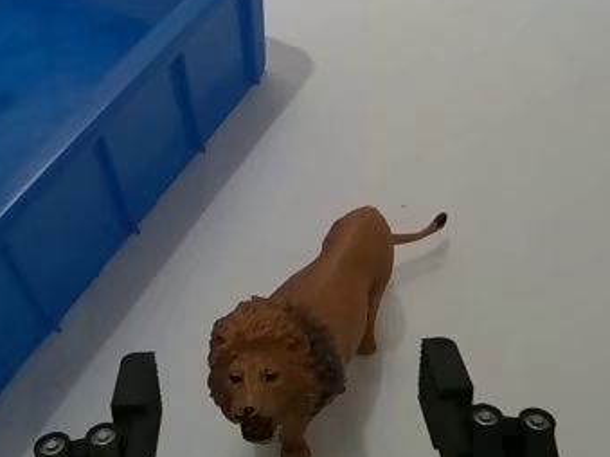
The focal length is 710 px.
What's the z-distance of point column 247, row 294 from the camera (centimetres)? 25.5
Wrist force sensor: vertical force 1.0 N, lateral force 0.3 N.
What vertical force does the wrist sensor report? The wrist sensor reports a vertical force of 1.0 N.
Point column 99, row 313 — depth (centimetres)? 24.9
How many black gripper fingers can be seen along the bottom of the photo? Two fingers
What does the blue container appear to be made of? It appears to be made of plastic.
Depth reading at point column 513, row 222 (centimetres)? 27.8
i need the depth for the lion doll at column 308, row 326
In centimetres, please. 17.6
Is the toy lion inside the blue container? No, the toy lion is standing outside it on the white surface.
